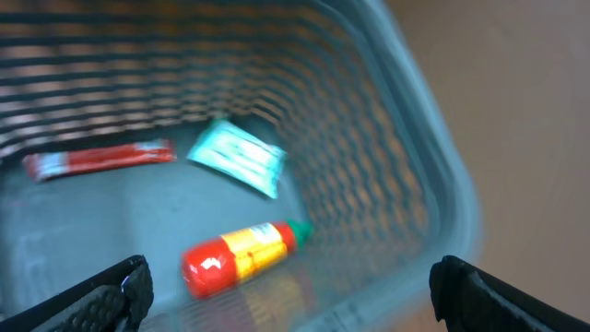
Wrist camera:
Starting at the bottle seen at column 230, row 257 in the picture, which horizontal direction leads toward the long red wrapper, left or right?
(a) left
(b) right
a
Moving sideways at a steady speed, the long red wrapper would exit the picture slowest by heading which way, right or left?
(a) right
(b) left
a
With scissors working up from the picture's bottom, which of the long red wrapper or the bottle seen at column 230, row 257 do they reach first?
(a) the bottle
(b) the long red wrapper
a
